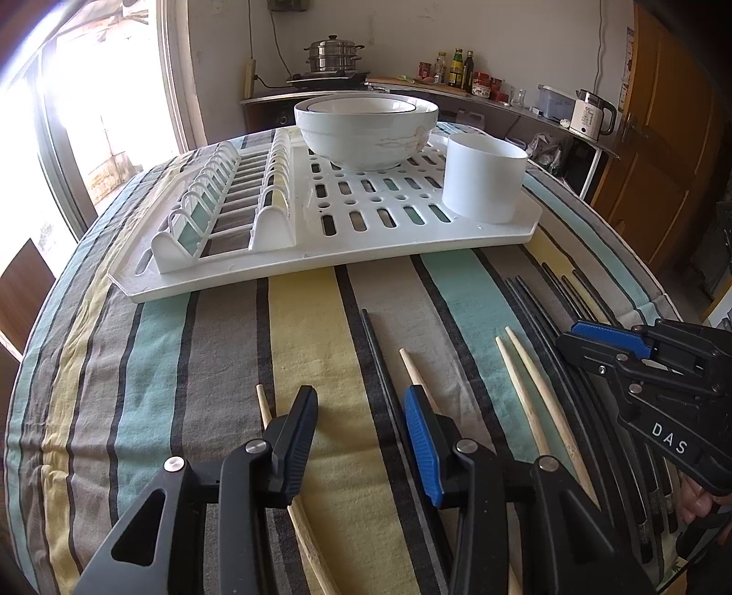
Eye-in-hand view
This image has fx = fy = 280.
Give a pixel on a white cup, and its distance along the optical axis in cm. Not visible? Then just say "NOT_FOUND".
(485, 179), 17 centimetres

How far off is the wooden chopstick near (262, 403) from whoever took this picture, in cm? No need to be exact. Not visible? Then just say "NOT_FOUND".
12 centimetres

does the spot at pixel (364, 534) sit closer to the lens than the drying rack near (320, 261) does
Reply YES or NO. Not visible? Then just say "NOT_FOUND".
YES

